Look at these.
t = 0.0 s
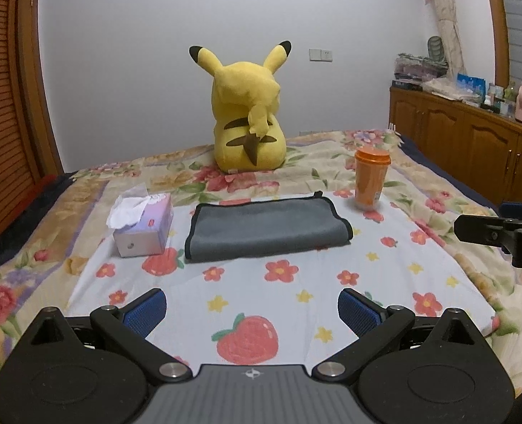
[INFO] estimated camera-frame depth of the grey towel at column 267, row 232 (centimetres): 49
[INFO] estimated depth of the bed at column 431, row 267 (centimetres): 40
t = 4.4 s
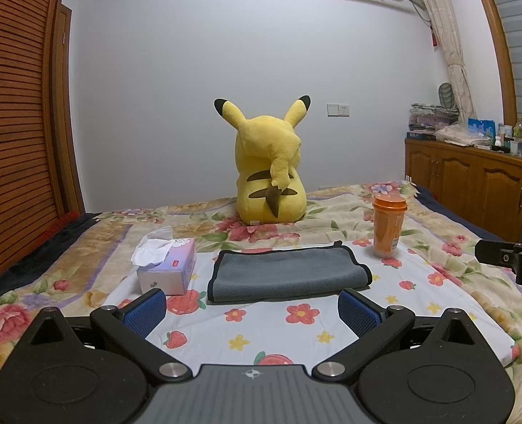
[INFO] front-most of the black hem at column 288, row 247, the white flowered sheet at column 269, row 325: white flowered sheet
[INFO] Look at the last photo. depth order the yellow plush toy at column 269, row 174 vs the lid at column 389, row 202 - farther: yellow plush toy
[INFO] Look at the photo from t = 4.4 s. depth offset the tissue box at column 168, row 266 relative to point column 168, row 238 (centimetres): -10
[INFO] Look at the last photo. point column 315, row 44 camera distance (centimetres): 165
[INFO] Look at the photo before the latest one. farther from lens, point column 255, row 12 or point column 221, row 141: point column 255, row 12
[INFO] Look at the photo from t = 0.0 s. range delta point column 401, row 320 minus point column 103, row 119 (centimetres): -148
